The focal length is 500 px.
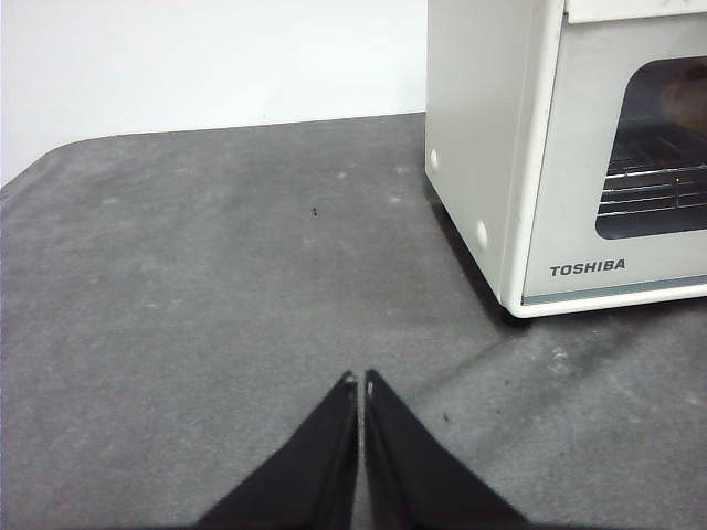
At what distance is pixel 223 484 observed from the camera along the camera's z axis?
0.767 feet

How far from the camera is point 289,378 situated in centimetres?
28.8

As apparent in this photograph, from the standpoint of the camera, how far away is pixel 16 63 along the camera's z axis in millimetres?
621

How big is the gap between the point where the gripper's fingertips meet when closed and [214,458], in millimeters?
150

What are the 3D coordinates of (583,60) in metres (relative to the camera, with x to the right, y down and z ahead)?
(0.091, -0.085, 0.208)

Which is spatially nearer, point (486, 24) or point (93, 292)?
point (486, 24)

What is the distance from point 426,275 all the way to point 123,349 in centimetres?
20.9

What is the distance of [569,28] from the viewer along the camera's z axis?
20.0 cm

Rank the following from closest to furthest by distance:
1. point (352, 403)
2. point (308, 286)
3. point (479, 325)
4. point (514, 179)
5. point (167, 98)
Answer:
point (352, 403)
point (514, 179)
point (479, 325)
point (308, 286)
point (167, 98)

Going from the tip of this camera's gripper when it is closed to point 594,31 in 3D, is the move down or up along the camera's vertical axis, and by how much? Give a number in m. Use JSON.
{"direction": "up", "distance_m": 0.121}

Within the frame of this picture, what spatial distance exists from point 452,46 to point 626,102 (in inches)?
5.37

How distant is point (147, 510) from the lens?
0.740 ft

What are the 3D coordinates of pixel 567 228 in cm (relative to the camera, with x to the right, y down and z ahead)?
(10.3, -1.9, 25.4)

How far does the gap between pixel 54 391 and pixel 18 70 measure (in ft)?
1.72

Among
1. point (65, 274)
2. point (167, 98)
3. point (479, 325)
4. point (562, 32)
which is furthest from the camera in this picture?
point (167, 98)

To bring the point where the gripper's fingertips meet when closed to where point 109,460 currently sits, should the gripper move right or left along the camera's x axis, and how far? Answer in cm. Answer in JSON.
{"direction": "left", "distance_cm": 12.4}

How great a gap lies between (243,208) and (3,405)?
0.25m

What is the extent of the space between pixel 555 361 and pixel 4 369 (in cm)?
33.0

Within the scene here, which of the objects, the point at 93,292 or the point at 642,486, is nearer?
the point at 642,486

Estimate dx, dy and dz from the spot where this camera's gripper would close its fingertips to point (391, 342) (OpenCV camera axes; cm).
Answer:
(1.8, 2.1, 17.5)

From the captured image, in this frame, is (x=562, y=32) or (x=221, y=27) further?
(x=221, y=27)

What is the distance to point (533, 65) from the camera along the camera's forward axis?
213mm

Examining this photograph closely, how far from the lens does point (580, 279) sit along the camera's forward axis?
10.79 inches

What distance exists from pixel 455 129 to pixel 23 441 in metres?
0.31

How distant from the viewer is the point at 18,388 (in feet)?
0.97

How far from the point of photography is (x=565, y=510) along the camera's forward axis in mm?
213

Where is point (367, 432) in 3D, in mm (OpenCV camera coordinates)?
(1, 33, 101)
